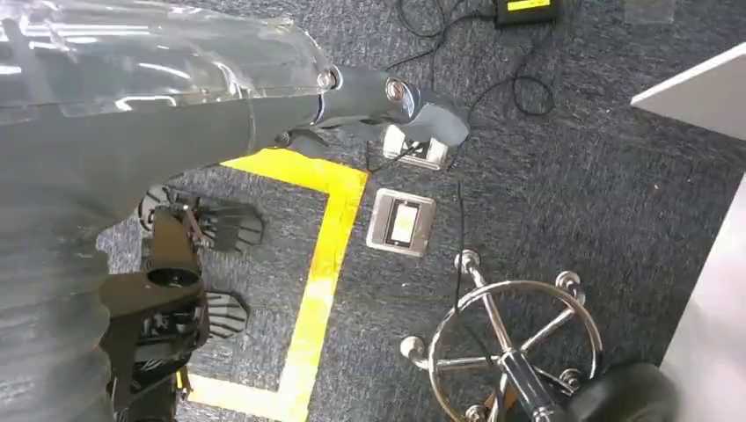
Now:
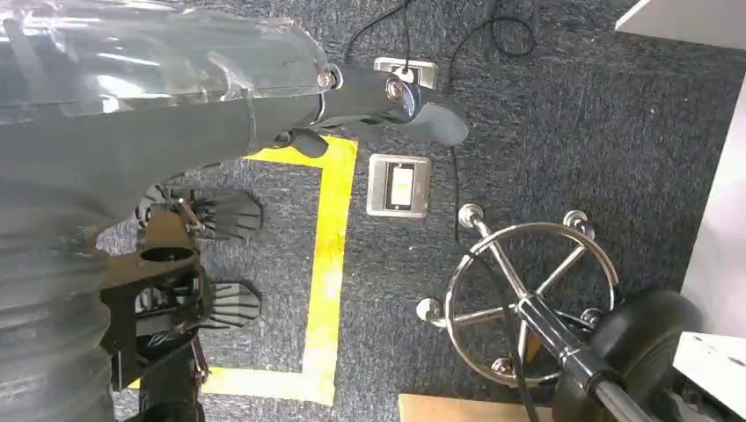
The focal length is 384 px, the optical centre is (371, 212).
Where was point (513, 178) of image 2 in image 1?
[513, 232]
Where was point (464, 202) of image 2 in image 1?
[463, 248]
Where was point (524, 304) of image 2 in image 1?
[507, 358]
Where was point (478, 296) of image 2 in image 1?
[463, 341]
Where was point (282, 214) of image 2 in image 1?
[283, 233]
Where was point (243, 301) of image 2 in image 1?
[230, 313]
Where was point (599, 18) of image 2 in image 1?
[616, 91]
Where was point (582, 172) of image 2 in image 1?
[581, 235]
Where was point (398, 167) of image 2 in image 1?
[403, 204]
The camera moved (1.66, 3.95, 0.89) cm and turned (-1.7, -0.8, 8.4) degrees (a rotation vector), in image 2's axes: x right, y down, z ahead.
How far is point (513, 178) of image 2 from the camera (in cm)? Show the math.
Same point in image 1: (513, 232)
Lens distortion: small
With the camera's turn undone = (513, 232) rotated by (1.7, 0.8, -8.4) degrees = (520, 199)
Shift in y = 199 − 178 = 21 px
Pixels from centre = 199 − 212 = -13 px
Depth = (focal length × move down − pixels from centre × move ahead) / shift = (384 × 3.95 − (-13) × 0.89) / 21 = (1516.8 − (-11.57)) / 21 = 1528.37 / 21 = 72.8 cm
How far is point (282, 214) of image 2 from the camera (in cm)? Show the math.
Same point in image 1: (283, 233)
Lens distortion: small
With the camera's turn undone = (283, 233) rotated by (1.7, 0.8, -8.4) degrees = (292, 234)
Shift in y = 234 − 214 = 20 px
Pixels from centre = 234 − 212 = 22 px
Depth = (focal length × move down − pixels from centre × move ahead) / shift = (384 × 3.95 − 22 × 0.89) / 20 = (1516.8 − 19.58) / 20 = 1497.22 / 20 = 74.9 cm
